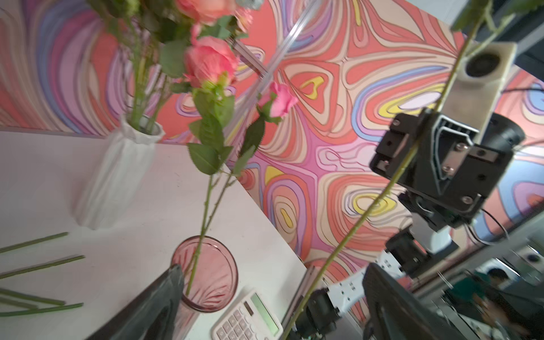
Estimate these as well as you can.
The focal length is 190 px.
[request] Distance and direction, both horizontal and vertical, from the gripper's aim to the pink flower at pixel (284, 102)?
A. 20 millimeters to the right, 40 millimeters down
B. 20 millimeters to the right, 40 millimeters up
[reply] B
[request] Where does the white vase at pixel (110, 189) sit, left or right, with respect to the gripper?
A. left
B. right
[reply] A
[request] fingertips to the pink flower at pixel (284, 102), forward component along the gripper's axis only?
A. 239 millimeters
B. 125 millimeters
C. 65 millimeters
[reply] A
[request] What's the depth of the white vase in this frame?
A. 352 millimeters
B. 164 millimeters
C. 240 millimeters
D. 112 millimeters
[reply] A
